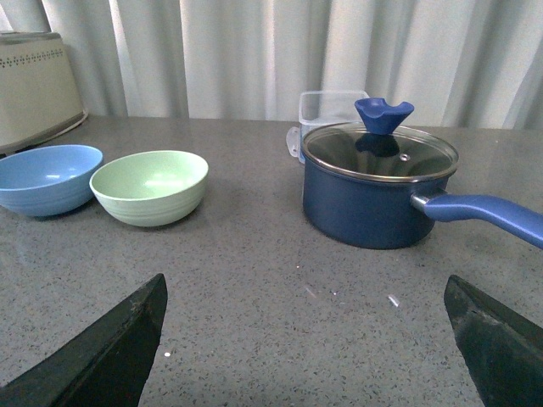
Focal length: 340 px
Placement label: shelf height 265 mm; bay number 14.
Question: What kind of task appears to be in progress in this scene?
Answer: Handling or arranging kitchenware

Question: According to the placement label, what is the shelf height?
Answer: 265 mm

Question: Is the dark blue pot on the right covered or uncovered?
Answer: Covered

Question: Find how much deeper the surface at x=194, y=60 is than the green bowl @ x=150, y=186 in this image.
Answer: 0.253 m

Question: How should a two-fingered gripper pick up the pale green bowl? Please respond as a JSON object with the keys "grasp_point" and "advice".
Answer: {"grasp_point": "rim", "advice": "Pinch one side of the rim gently with one finger inside and one outside, then lift while keeping it level."}

